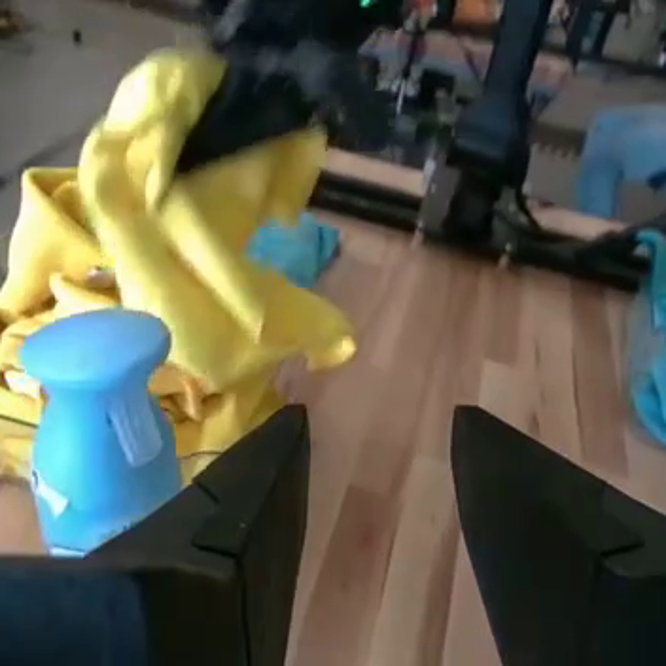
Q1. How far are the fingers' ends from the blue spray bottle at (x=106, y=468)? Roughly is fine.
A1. around 6in

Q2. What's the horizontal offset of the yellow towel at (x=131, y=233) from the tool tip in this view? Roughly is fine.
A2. left by 5in

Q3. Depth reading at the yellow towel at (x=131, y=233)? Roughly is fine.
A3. around 13in

